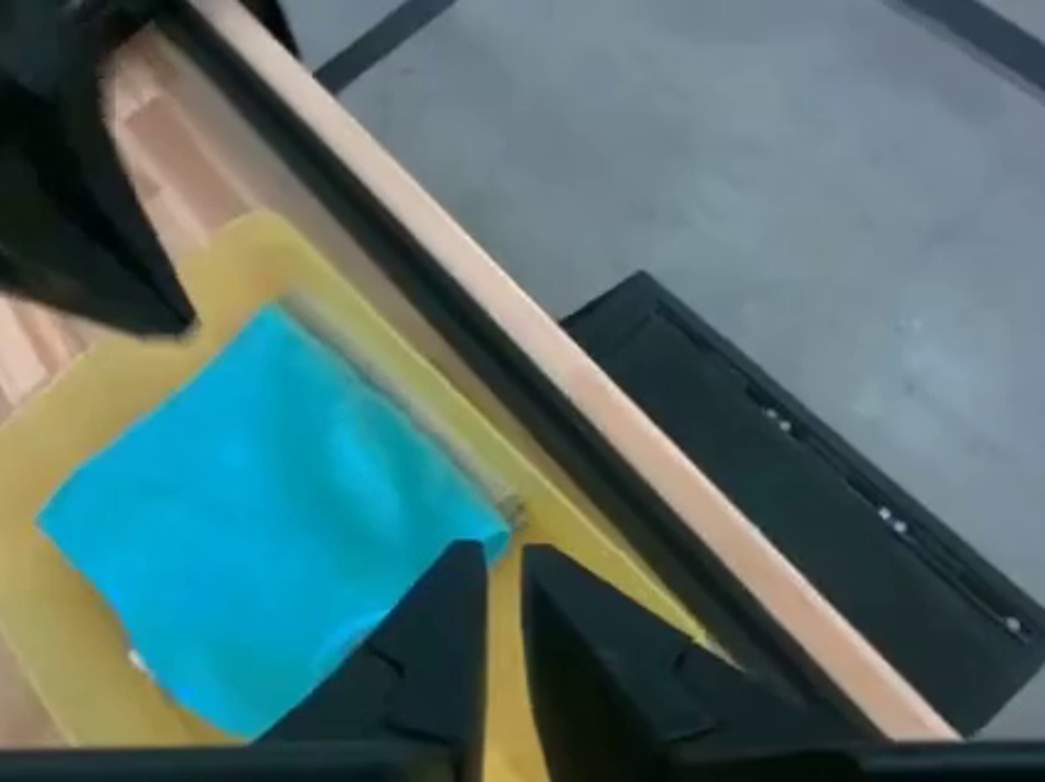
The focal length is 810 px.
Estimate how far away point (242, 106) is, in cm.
42.5
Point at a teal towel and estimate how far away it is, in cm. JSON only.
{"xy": [256, 520], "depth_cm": 32.2}
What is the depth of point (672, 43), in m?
1.38
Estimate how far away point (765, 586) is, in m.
0.31
